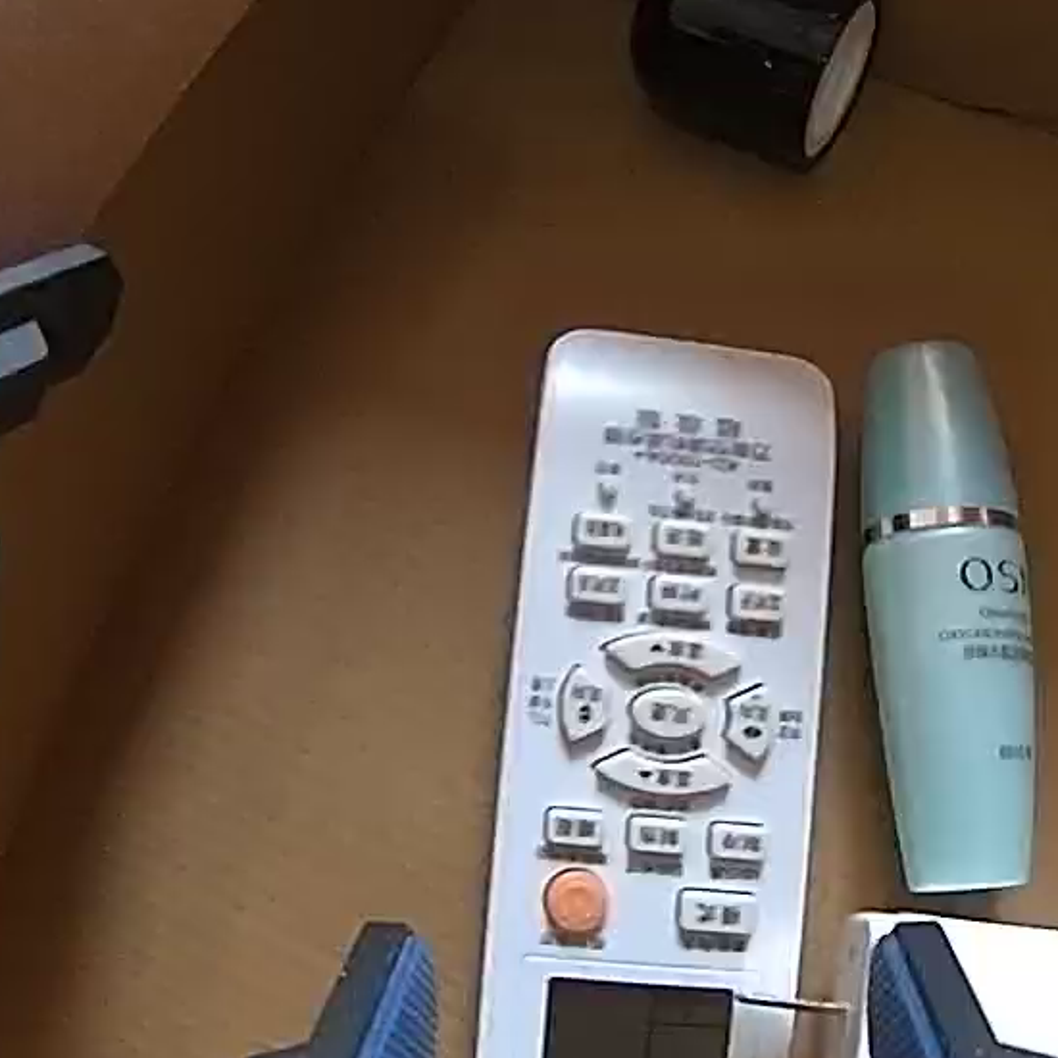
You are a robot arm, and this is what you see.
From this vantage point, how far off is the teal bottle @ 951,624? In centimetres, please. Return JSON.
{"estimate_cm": 17.2}
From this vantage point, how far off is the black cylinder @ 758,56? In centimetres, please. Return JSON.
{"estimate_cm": 19.2}
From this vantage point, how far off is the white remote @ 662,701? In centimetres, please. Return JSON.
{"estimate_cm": 17.4}
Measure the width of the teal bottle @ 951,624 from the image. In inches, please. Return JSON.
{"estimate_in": 1.0}
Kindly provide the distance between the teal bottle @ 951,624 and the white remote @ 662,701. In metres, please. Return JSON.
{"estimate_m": 0.044}
